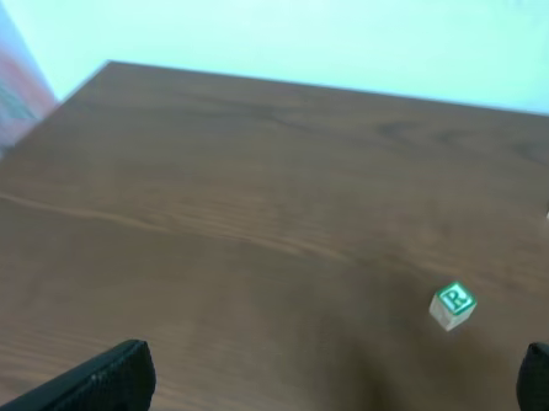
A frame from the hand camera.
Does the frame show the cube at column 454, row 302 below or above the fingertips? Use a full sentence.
In the frame, the cube at column 454, row 302 is above the fingertips.
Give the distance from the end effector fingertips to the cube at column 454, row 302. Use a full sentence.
The cube at column 454, row 302 is located 314 millimetres from the end effector's fingertips.
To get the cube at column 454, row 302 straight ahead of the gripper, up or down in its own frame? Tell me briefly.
The gripper should go down.
